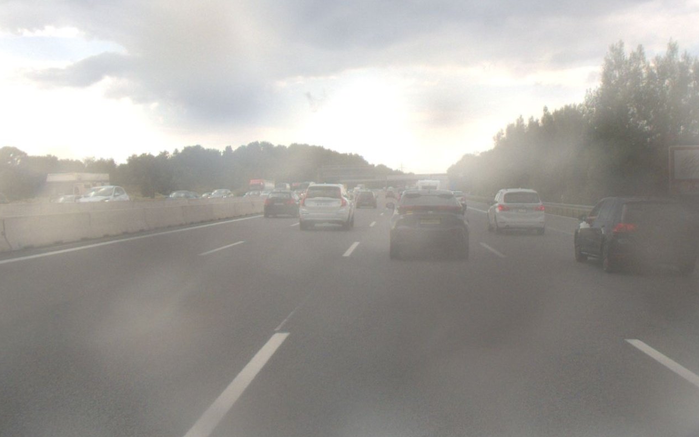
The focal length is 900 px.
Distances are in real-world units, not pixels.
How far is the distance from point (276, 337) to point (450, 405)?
10.6ft

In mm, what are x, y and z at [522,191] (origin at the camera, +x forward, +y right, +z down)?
(30807, 6018, -868)

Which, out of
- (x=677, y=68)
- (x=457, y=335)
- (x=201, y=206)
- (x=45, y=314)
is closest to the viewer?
(x=457, y=335)

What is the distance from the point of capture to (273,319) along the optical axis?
34.4ft

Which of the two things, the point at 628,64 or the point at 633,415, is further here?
the point at 628,64

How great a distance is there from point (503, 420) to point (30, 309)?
24.8 feet

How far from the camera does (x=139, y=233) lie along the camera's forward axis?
1167 inches

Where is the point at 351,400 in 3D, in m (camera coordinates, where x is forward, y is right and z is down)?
(6.61, 0.02, 1.27)

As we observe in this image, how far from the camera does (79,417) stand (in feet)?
20.0

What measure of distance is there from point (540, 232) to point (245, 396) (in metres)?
25.3

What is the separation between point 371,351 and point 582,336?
240 cm

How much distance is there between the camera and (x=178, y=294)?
12911 millimetres

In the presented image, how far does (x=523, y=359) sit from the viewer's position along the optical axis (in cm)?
807

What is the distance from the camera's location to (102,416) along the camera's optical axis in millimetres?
6205

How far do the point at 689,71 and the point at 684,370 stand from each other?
4688 cm

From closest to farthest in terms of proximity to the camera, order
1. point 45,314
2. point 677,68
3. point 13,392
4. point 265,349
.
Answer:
point 13,392
point 265,349
point 45,314
point 677,68

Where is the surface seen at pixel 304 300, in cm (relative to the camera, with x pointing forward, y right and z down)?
(1245, -61, 107)

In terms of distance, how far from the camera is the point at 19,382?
7.23 m

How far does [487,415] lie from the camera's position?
6.07 meters

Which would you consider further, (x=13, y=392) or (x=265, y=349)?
(x=265, y=349)

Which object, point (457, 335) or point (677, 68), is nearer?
point (457, 335)

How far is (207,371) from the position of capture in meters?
7.55

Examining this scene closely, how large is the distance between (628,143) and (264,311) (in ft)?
141
